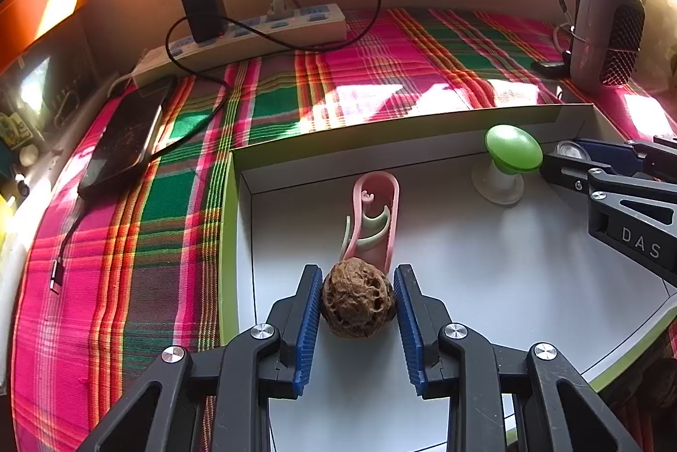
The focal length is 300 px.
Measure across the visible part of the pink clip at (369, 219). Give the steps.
Actual size ≈ 2.0 cm
Edge pixels: (350, 216), (396, 225)
Apparent size = √((396 - 350)² + (225 - 216)²) = 47 px
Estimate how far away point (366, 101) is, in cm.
21.4
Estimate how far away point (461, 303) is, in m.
0.12
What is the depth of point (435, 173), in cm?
16.8
